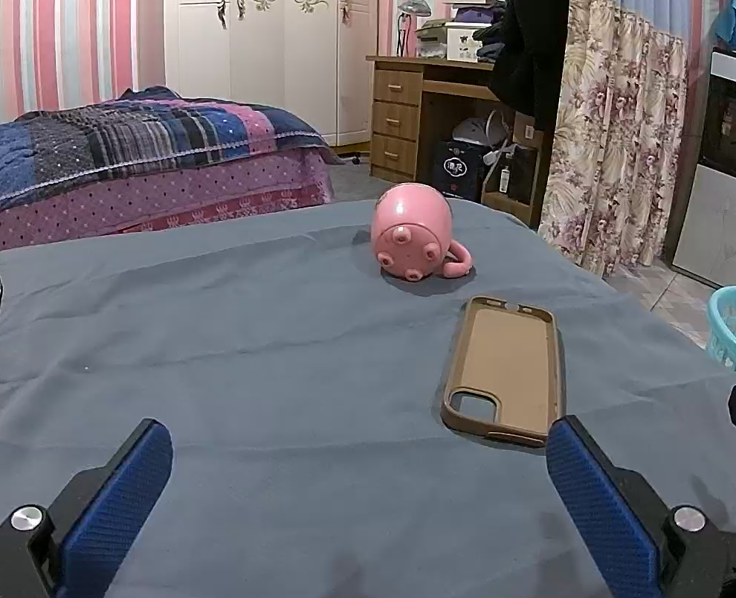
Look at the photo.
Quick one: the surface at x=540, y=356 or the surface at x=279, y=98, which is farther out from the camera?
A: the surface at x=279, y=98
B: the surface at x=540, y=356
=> A
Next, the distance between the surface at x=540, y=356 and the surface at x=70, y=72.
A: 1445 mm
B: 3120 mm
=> B
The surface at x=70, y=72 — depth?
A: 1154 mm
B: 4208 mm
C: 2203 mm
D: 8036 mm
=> C
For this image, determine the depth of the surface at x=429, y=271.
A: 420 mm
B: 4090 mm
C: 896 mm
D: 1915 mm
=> A
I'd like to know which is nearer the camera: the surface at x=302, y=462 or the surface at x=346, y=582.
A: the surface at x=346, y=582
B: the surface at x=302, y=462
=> A
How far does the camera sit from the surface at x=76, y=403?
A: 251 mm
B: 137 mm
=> A
